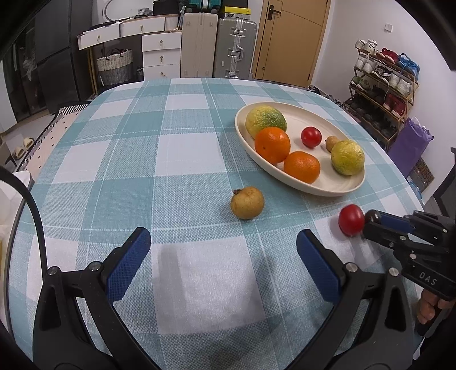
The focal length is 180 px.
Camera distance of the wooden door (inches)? Maybe 82.3in.
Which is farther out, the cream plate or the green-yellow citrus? The farther one is the green-yellow citrus.
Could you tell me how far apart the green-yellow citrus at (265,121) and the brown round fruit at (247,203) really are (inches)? Around 5.4in, point to point.
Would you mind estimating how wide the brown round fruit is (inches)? It's about 1.4in across.
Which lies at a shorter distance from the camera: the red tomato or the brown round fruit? Should be the brown round fruit.
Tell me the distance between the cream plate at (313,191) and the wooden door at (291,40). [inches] Roughly 125.3in.
